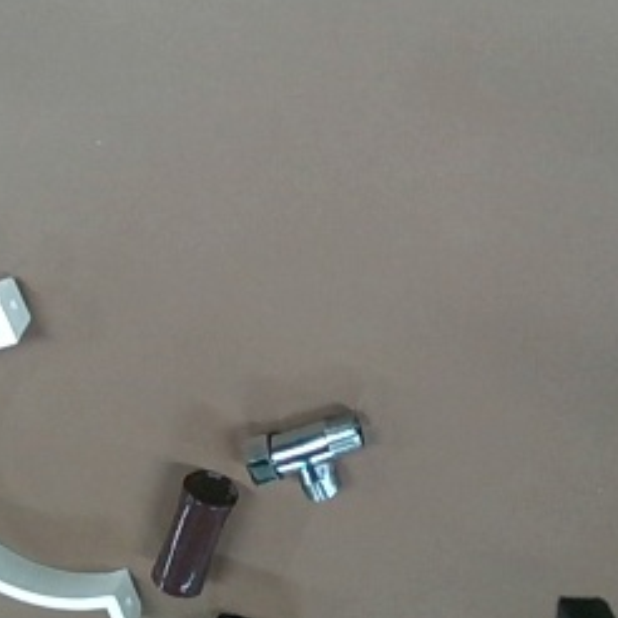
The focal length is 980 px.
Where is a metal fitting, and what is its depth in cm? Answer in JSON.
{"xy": [302, 450], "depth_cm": 47.9}
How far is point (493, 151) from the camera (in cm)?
43.9
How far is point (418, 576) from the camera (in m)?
0.520
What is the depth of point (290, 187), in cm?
45.2
